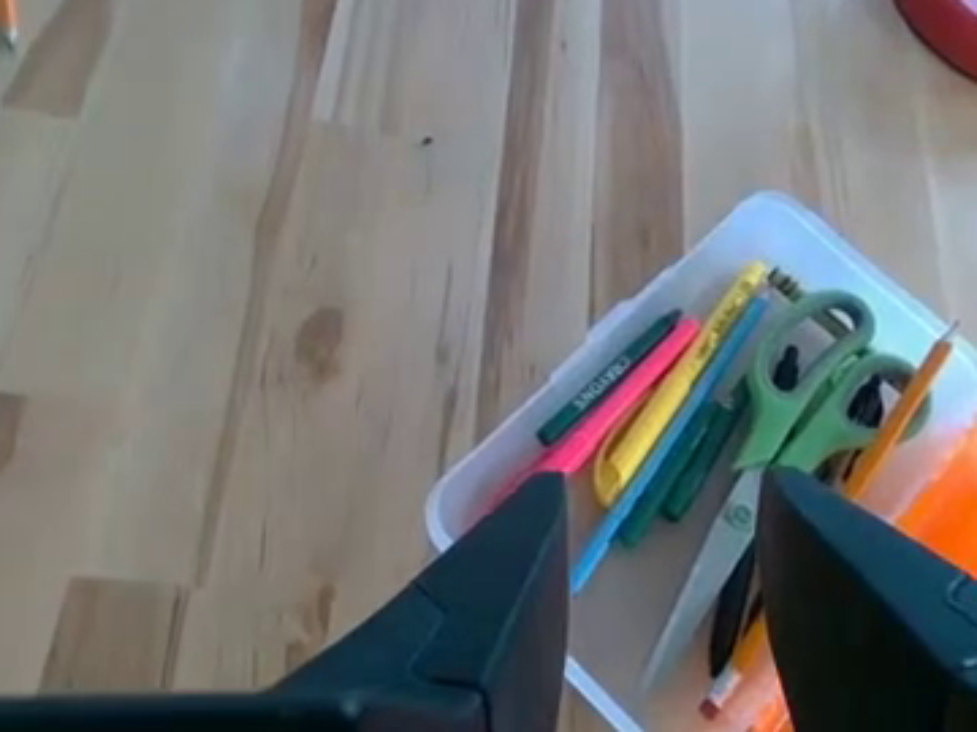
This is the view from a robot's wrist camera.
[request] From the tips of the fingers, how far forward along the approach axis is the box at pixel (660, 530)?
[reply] around 0.201 m
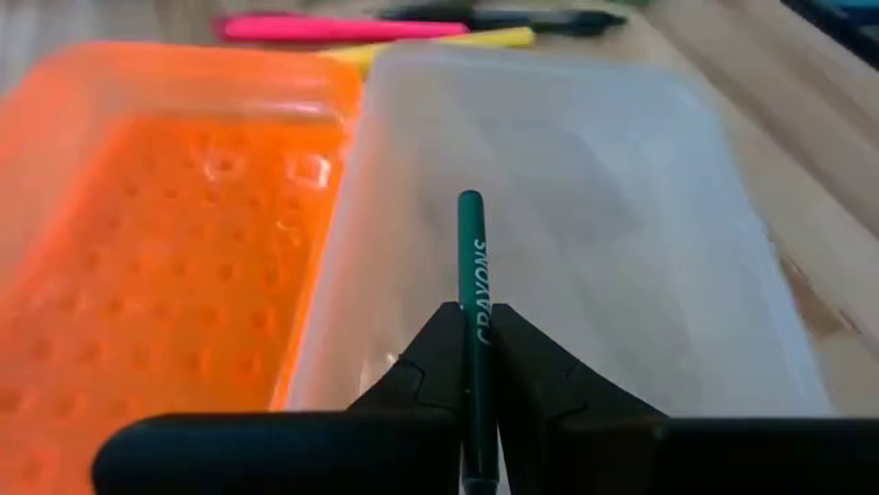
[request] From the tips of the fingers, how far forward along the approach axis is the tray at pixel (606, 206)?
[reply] around 0.090 m
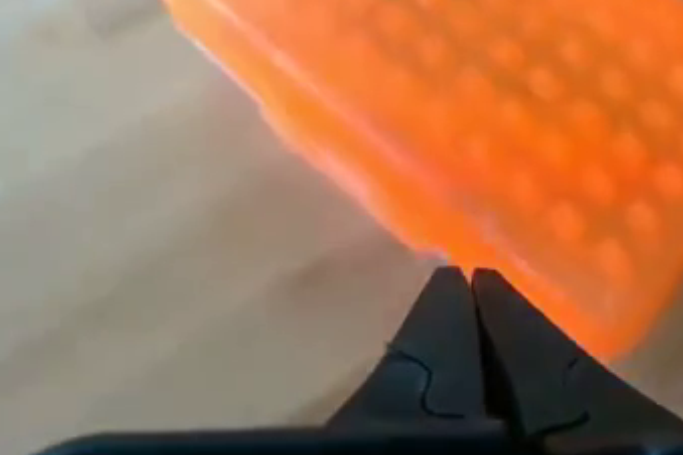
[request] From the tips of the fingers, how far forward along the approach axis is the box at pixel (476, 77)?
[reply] around 0.117 m
